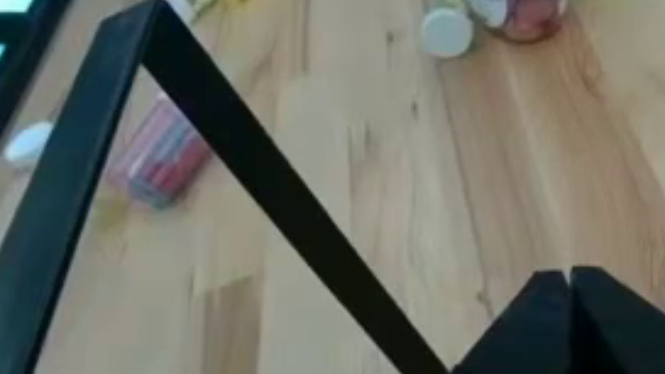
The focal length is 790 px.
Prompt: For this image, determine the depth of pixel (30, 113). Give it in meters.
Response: About 0.623 meters from the camera.

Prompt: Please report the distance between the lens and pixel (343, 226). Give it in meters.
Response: Roughly 0.368 meters.

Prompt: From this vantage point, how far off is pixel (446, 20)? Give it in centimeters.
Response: Close to 40.8 centimeters.

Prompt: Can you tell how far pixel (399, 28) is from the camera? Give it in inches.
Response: Estimated at 18.3 inches.

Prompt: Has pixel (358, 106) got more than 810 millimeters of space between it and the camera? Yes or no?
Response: No

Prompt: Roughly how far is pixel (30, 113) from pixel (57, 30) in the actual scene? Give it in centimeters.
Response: Looks like 13.6 centimeters.

